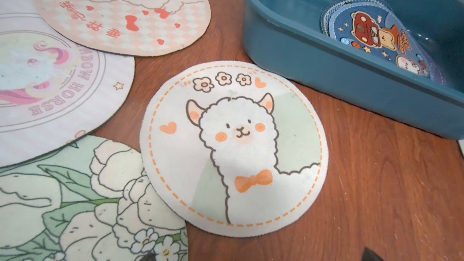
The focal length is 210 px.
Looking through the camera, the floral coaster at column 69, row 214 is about 13.8 centimetres away.
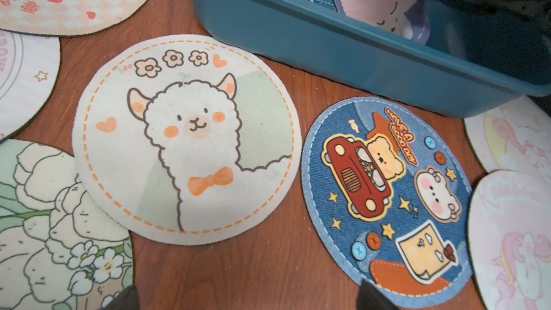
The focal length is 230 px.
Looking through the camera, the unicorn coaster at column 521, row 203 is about 23.8 centimetres away.
